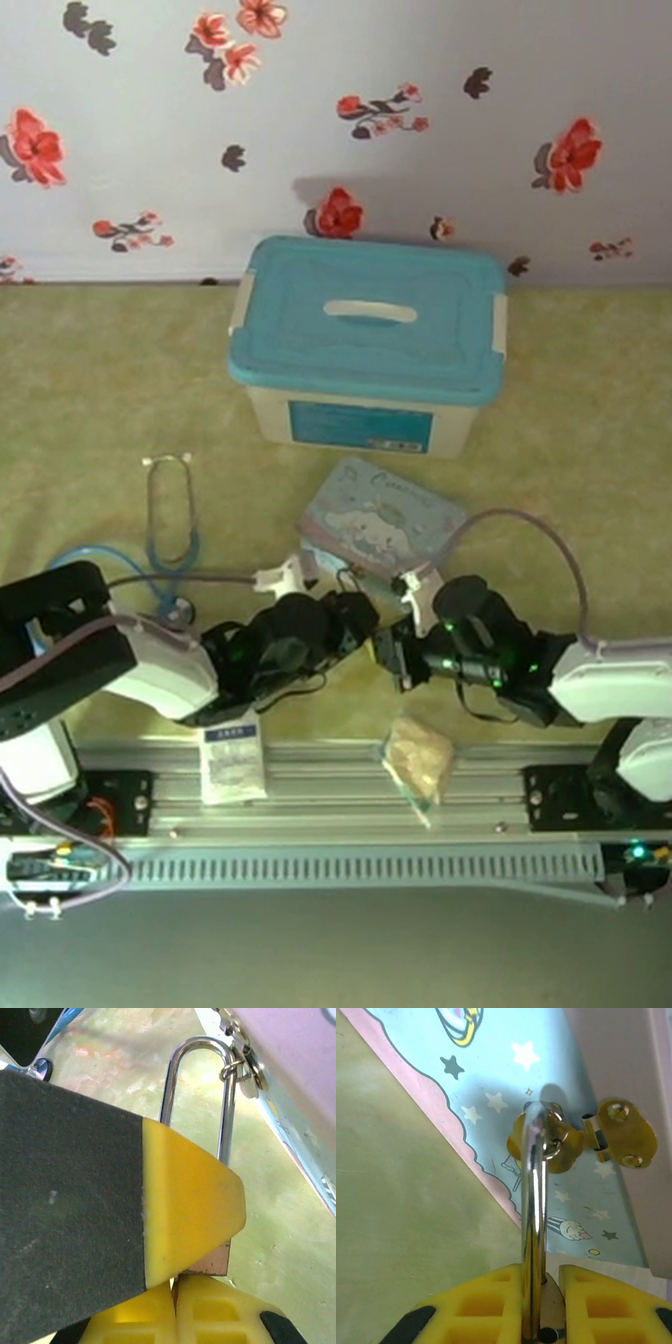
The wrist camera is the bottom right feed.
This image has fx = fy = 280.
The left-right offset of the padlock at 534,1219 with respect to the end effector is 0.2 centimeters left.
On the wrist cam picture, the padlock at 534,1219 is away from where the fingers aim, vertically, by 3.5 centimeters up.
